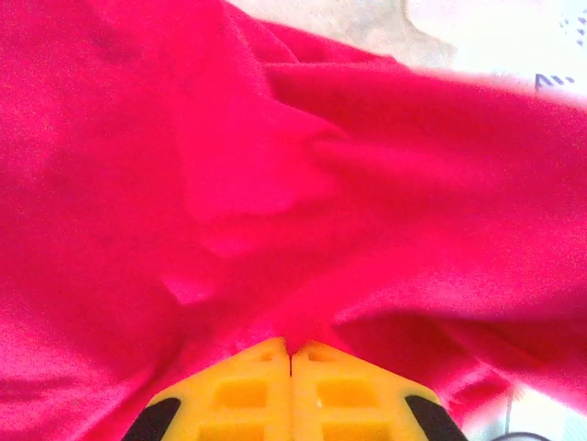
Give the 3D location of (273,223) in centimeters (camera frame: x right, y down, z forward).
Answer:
(-0.6, 0.1, 14.0)

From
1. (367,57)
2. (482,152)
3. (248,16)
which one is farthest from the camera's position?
(367,57)

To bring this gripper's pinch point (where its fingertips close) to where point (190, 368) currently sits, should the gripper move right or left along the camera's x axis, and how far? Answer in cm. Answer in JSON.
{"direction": "left", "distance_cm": 3.6}

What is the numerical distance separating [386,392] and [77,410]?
0.11 metres

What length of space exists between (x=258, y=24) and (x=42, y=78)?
0.342ft

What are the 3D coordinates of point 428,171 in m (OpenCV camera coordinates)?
(0.058, -0.021, 0.147)

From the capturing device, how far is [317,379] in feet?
0.23

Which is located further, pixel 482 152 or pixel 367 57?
pixel 367 57

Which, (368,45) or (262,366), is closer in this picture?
(262,366)

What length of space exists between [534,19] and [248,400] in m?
0.46

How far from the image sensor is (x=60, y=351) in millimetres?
115

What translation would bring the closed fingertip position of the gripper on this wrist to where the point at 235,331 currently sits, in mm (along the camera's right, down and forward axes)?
(-20, 5, 41)

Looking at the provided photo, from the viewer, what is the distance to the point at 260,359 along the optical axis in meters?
0.08

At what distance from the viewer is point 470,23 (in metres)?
0.32

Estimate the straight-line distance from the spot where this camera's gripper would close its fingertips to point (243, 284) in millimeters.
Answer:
47

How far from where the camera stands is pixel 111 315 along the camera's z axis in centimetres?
12.1

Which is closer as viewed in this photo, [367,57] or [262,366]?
[262,366]

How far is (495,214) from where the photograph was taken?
5.59 inches

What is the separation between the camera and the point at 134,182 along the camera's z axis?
0.12 metres

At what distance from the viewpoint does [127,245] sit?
122 millimetres

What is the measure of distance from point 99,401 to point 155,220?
0.213ft

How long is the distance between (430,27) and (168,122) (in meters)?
0.25

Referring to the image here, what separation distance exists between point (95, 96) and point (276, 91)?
0.07m

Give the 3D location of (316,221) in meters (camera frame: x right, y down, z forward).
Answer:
(0.011, 0.000, 0.144)

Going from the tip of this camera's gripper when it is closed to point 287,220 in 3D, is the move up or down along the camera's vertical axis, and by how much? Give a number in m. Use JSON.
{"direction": "up", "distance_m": 0.035}

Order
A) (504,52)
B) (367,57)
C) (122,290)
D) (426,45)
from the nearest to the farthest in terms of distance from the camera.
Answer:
(122,290), (367,57), (426,45), (504,52)

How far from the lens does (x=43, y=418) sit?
11.8 centimetres
